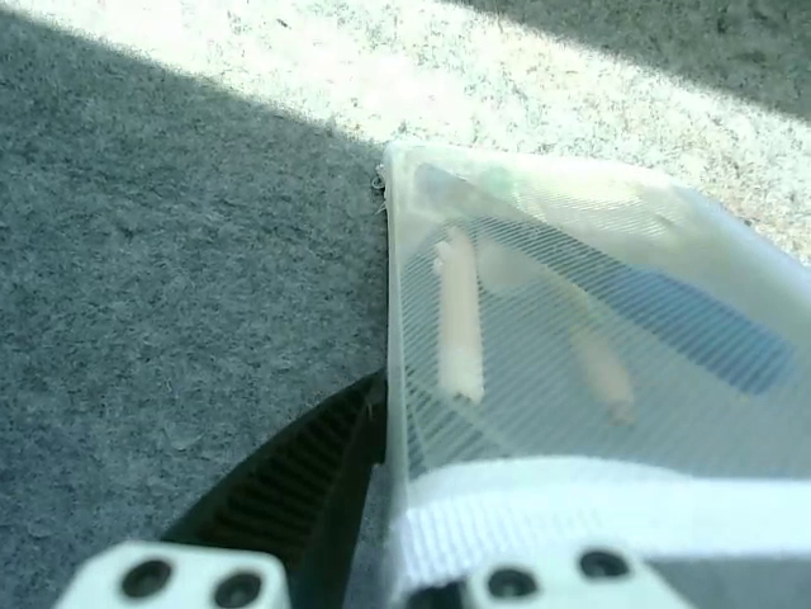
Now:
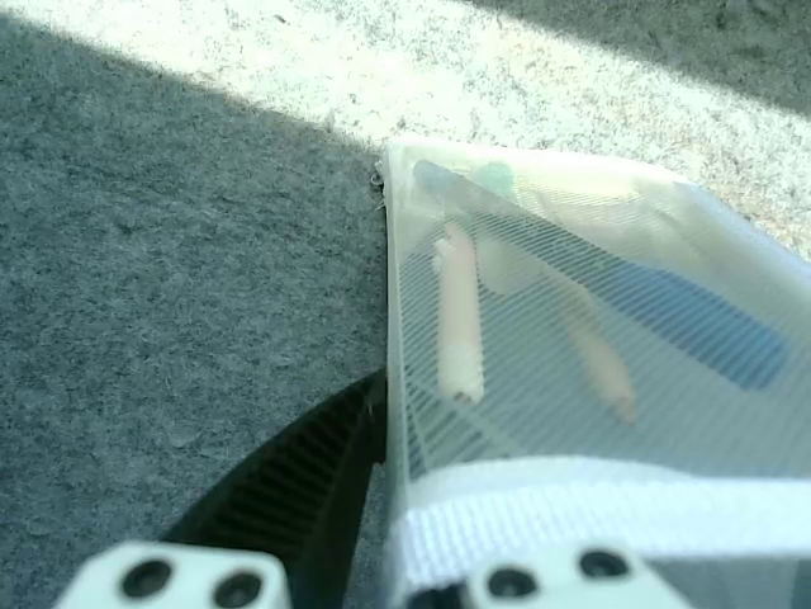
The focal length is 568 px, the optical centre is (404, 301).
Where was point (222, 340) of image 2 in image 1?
[223, 343]
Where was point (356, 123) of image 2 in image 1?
[358, 127]
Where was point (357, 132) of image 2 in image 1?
[359, 136]
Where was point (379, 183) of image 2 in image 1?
[380, 186]
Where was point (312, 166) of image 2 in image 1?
[313, 170]
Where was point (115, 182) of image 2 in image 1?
[117, 185]
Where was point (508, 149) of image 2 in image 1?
[509, 153]
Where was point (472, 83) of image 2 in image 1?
[473, 87]
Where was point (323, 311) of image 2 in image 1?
[324, 314]
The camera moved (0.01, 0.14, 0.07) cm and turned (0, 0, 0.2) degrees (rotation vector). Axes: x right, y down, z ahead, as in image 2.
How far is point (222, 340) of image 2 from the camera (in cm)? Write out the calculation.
Match in image 1: (223, 343)
Lens distortion: small
With the camera's turn undone = (223, 343) rotated by (0, 0, -0.2) degrees = (223, 344)
Parallax in y = 344 - 340 = 4 px, too small to triangulate
Depth by eye ≈ 23.5 cm
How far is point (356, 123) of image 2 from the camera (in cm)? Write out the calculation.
Match in image 1: (358, 127)
Lens distortion: small
With the camera's turn undone = (358, 127) rotated by (0, 0, -0.2) degrees = (357, 127)
Parallax in y = 127 - 123 = 4 px, too small to triangulate
Depth by eye ≈ 23.7 cm
